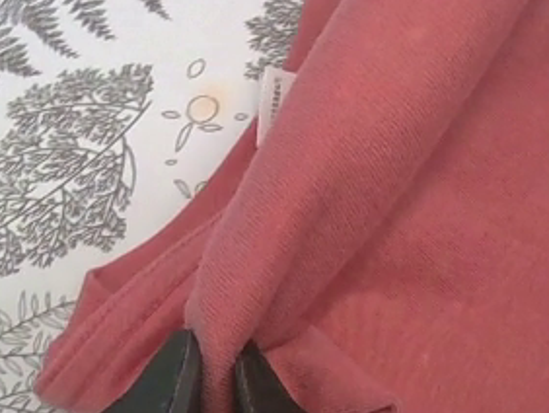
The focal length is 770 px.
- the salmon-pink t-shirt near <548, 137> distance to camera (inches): 7.0
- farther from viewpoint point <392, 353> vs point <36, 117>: point <36, 117>
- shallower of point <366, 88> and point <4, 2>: point <366, 88>
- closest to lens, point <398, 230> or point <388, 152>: point <388, 152>
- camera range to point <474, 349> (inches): 6.4
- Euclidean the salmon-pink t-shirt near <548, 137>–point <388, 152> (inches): 2.1
